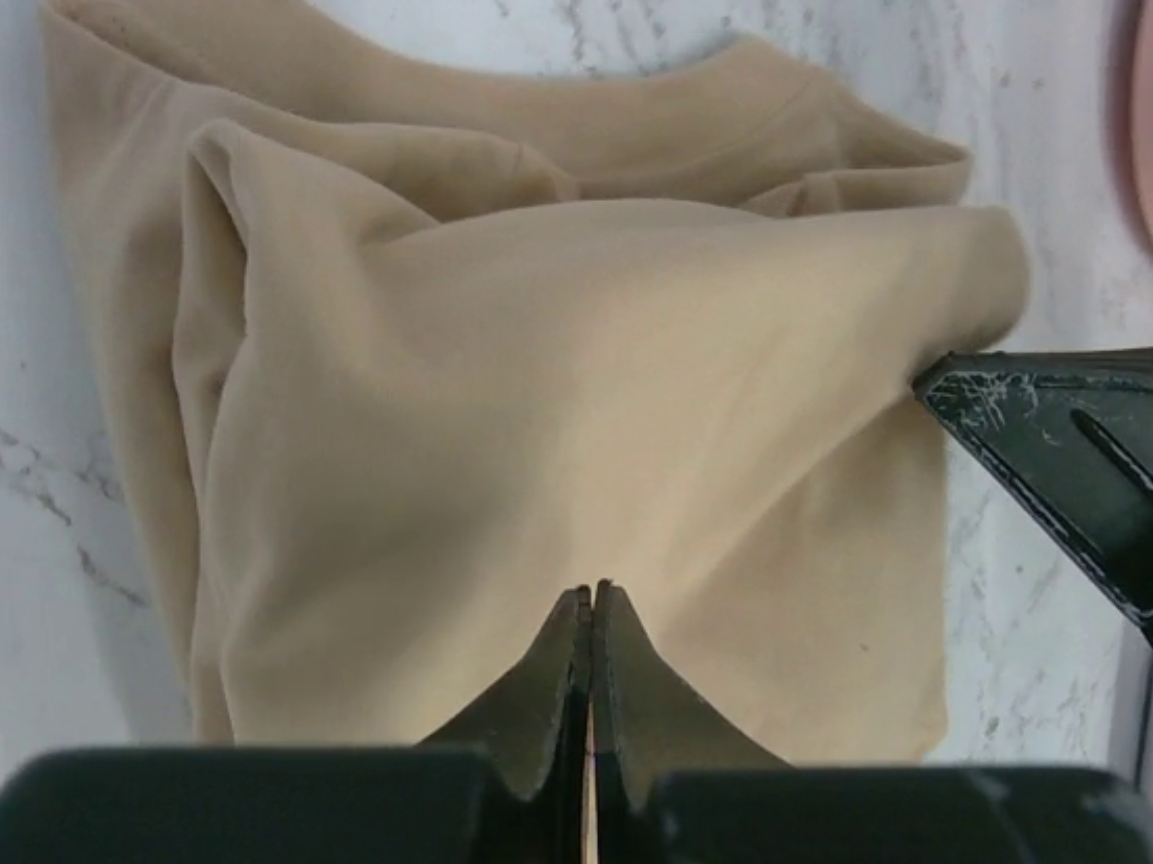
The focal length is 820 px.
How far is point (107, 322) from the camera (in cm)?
15.0
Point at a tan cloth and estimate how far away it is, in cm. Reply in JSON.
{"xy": [460, 345], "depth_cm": 15.0}
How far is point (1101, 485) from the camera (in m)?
0.21
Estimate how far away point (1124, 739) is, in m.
0.54
